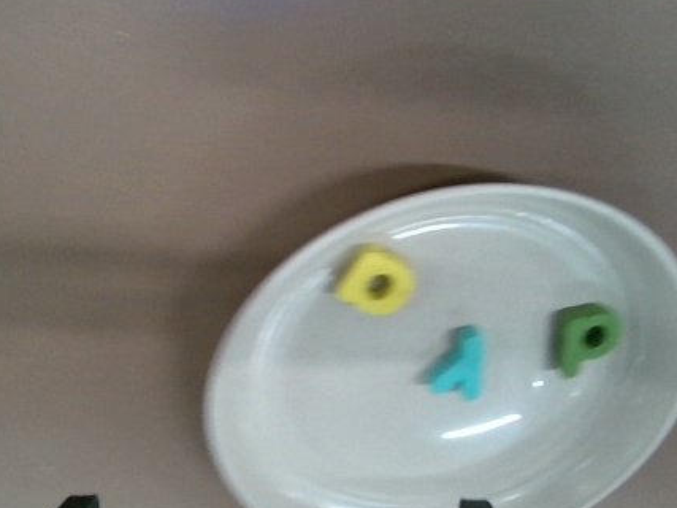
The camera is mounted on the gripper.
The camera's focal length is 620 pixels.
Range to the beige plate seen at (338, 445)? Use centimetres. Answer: 27.5 centimetres
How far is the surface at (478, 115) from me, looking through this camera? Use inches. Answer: 8.4 inches
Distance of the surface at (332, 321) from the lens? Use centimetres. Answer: 24.3 centimetres
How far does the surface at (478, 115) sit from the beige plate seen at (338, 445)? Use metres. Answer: 0.155 metres
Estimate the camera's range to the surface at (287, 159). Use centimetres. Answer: 21.4 centimetres
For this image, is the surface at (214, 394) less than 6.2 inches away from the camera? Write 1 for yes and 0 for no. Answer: 0
